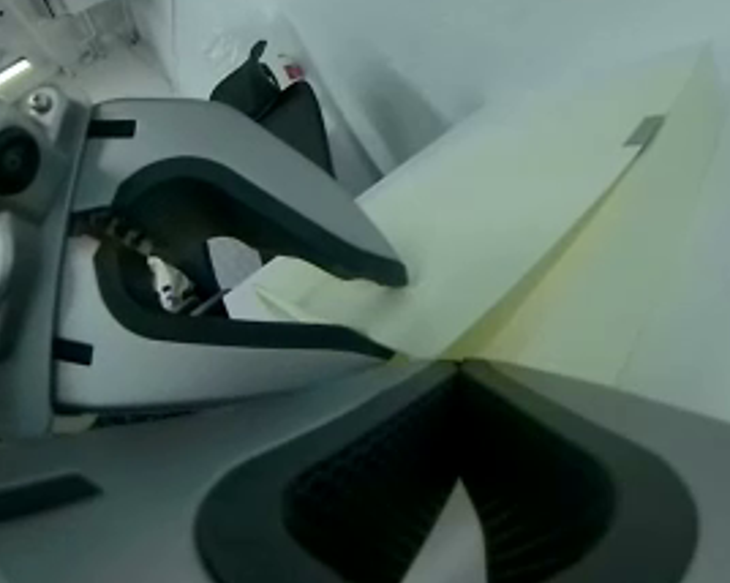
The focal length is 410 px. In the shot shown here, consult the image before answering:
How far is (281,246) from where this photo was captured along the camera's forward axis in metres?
0.15

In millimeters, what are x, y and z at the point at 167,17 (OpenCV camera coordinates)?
(-1653, -1956, 2709)

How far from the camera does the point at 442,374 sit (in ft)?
0.36

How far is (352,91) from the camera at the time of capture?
1.20m

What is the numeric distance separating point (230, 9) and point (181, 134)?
6.534ft

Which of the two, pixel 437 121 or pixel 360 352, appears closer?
pixel 360 352

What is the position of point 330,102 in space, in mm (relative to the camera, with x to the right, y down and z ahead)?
(-140, -638, 1342)

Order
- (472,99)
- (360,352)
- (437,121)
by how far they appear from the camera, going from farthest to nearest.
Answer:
(437,121) → (472,99) → (360,352)

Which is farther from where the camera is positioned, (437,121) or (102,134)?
(437,121)

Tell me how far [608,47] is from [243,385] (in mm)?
627

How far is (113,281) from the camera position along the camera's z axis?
12.3 centimetres

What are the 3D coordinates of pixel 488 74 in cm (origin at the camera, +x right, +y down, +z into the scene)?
(22.8, -41.4, 69.2)

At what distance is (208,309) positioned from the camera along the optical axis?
1.38 meters

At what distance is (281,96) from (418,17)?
395 millimetres

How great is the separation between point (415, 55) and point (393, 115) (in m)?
0.27

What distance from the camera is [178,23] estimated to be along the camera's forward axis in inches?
99.53

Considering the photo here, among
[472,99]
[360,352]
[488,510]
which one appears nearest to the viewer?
[488,510]

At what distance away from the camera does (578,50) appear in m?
0.50

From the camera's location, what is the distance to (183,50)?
2.85m

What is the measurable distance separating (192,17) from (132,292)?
2809 mm

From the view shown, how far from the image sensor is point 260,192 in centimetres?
13.2

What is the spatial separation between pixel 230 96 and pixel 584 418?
48.83 inches

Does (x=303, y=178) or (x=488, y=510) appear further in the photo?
(x=303, y=178)
